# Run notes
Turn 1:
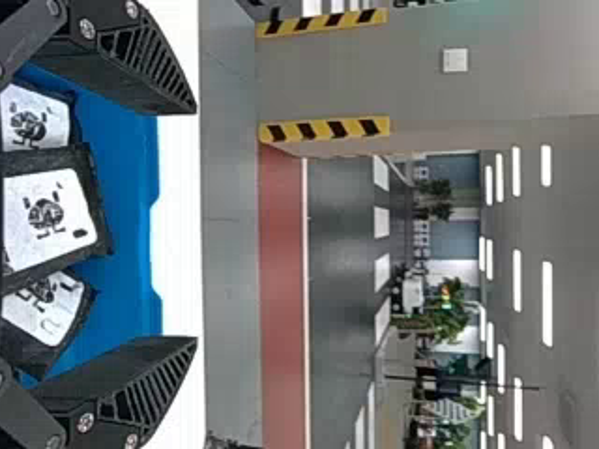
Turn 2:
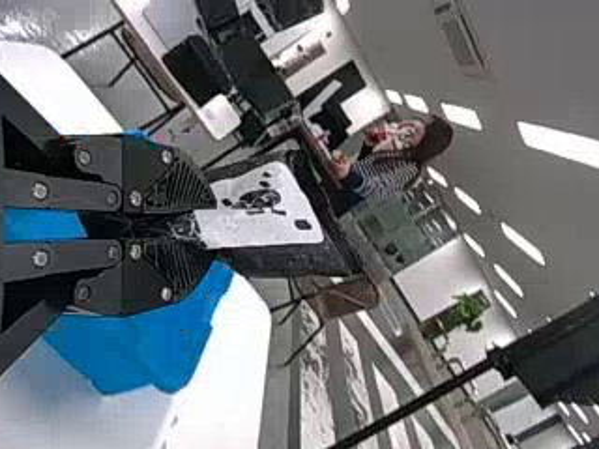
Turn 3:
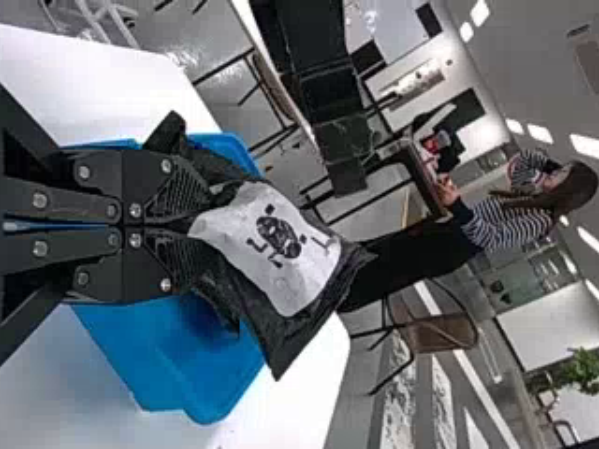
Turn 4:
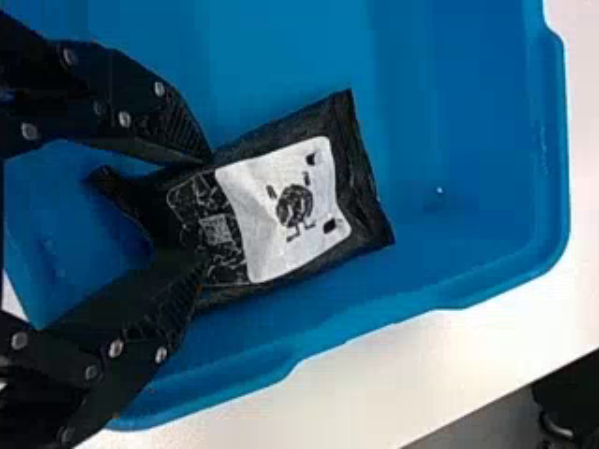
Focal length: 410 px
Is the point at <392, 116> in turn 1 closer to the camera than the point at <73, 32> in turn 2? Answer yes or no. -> Yes.
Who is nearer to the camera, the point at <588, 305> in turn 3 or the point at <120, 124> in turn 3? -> point at <120, 124> in turn 3
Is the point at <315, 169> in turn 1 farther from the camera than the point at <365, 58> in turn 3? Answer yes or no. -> No.
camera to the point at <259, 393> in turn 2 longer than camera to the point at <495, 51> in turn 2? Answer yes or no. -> No.
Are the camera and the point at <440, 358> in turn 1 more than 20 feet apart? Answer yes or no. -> Yes.
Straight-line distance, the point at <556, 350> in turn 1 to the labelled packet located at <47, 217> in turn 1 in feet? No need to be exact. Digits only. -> 21
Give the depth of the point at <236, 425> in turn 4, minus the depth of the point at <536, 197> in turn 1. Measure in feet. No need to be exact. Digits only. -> -20
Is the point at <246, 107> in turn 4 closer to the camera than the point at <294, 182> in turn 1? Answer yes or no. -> Yes.
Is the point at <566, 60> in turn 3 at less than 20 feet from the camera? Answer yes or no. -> Yes.
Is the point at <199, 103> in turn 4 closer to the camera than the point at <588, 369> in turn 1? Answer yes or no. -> Yes.
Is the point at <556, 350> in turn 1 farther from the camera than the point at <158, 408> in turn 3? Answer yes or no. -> Yes.
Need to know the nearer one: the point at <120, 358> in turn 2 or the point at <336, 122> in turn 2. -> point at <120, 358> in turn 2
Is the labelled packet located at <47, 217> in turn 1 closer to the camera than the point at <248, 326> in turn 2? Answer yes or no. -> Yes.
